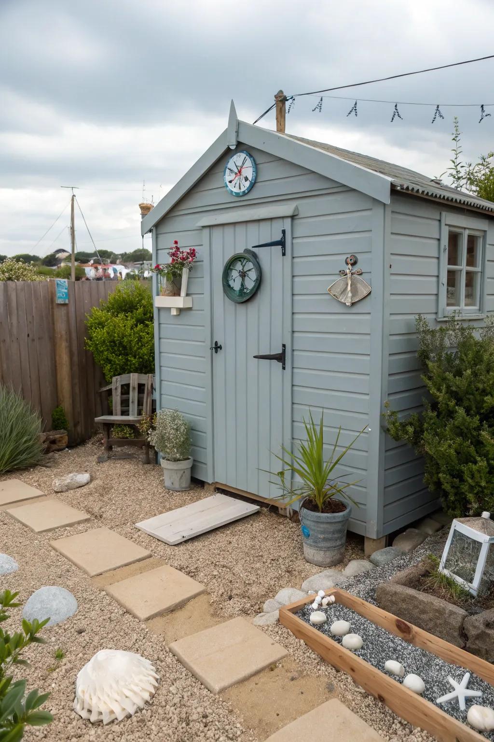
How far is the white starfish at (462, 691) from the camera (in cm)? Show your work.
Edges: (441, 696), (481, 696)
Real size ≈ 15.7 cm
Size in pixels = 481 - 441 = 40 px
Focal length ≈ 540 px
Depth = focal length · real size / size in pixels = 540 · 15.7 / 40 = 211.9 cm
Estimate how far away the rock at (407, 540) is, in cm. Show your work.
Edges: (397, 549), (420, 531)
Real size ≈ 20.6 cm
Size in pixels = √((420 - 397)² + (549 - 531)²) = 29 px
Depth = focal length · real size / size in pixels = 540 · 20.6 / 29 = 383.6 cm
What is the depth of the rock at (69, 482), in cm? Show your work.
Edges: (52, 487), (90, 476)
Real size ≈ 37.6 cm
Size in pixels = √((90 - 52)² + (487 - 476)²) = 40 px
Depth = focal length · real size / size in pixels = 540 · 37.6 / 40 = 507.6 cm
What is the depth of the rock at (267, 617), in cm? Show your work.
Edges: (252, 621), (279, 616)
Real size ≈ 14.1 cm
Size in pixels = √((279 - 252)² + (621 - 616)²) = 27 px
Depth = focal length · real size / size in pixels = 540 · 14.1 / 27 = 282.0 cm
